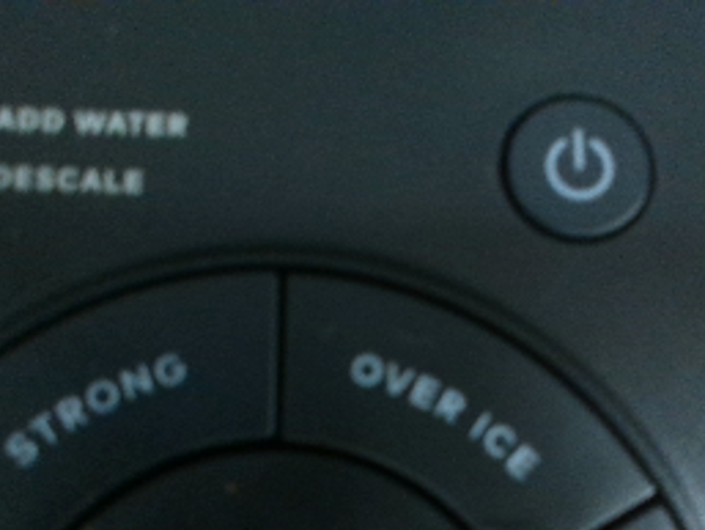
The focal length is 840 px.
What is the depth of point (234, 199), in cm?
6.6
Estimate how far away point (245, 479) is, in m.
0.061
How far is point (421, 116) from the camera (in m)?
0.068
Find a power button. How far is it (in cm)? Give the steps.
Position in the image: (577, 171)
Edge pixels: (506, 168), (651, 168)
Apparent size = 651 − 506 = 145 px
Physical size ≈ 1.2 cm
Distance from the camera = focal length × physical size ÷ apparent size = 840 × 1.2 ÷ 145 = 7.0 cm
